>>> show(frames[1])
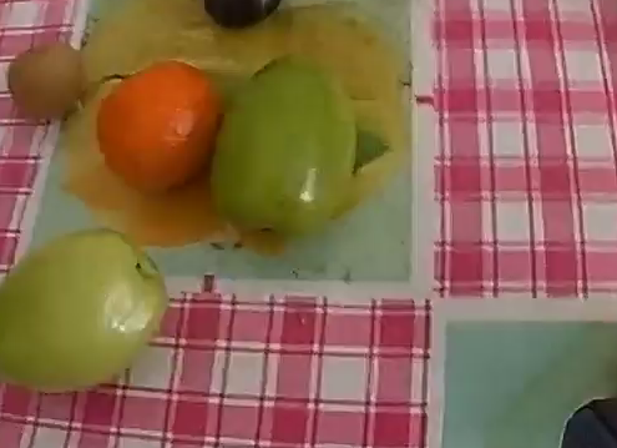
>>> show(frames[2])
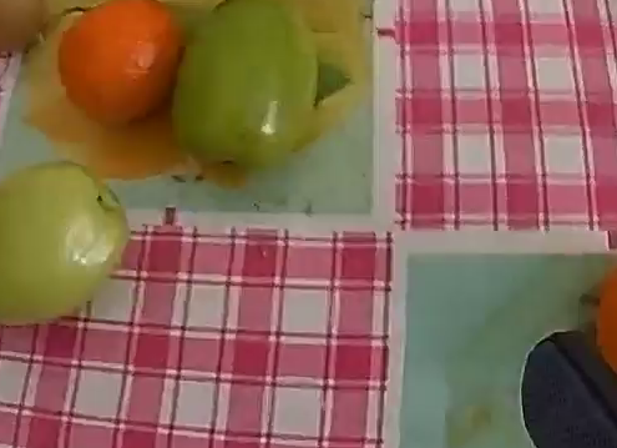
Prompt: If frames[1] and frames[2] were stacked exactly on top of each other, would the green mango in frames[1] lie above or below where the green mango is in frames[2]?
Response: below

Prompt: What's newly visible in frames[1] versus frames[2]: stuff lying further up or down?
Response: up

